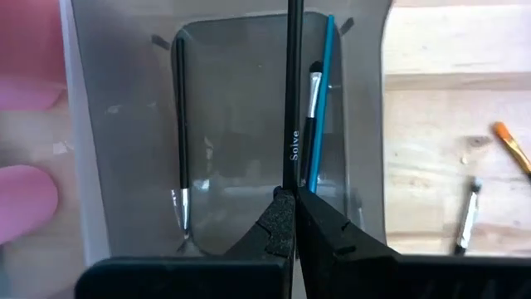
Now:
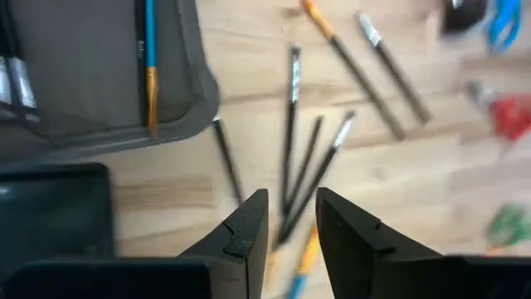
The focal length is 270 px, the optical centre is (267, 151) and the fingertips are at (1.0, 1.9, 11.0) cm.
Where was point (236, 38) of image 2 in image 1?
[403, 171]
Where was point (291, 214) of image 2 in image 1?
out of view
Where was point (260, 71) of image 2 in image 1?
[428, 207]
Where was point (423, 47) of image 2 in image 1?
out of view
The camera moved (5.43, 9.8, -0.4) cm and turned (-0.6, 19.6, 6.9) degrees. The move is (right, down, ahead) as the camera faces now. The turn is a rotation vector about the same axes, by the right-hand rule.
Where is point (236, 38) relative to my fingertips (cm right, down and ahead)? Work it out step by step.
Match in image 1: (403, 171)
Lens distortion: small
With the camera's turn undone = (403, 171) rotated by (0.6, -19.6, -6.9) degrees = (302, 157)
Parallax in y = 157 - 38 = 119 px
Pixels from centre = 157 - 151 = 6 px
Depth = (focal length * move down - pixels from centre * move ahead) / parallax = (270 * 9.8 - 6 * (-0.4)) / 119 = (2646 - (-2.4)) / 119 = 2648.4 / 119 = 22.3 cm
Right of the camera = (x - centre x) * depth / focal length = (236 - 267) * 22.3 / 270 = -2.6 cm
Down from the camera = (y - centre y) * depth / focal length = (38 - 151) * 22.3 / 270 = -9.3 cm
Offset = (right, down, depth) - fingertips = (-2.6, -9.3, 22.3) - (1.0, 1.9, 11.0) = (-3.6, -11.2, 11.3) cm
Between the fingers? no
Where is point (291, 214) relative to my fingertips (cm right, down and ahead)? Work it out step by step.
Match in image 1: out of view, so can't triangulate
Depth by eye ~ 25.3 cm
Right of the camera = (x - centre x) * depth / focal length = (291 - 267) * 25.3 / 270 = 2.2 cm
Down from the camera = (y - centre y) * depth / focal length = (214 - 151) * 25.3 / 270 = 5.9 cm
Offset = (right, down, depth) - fingertips = (2.2, 5.9, 25.3) - (1.0, 1.9, 11.0) = (1.2, 4.0, 14.3) cm
Between the fingers? no
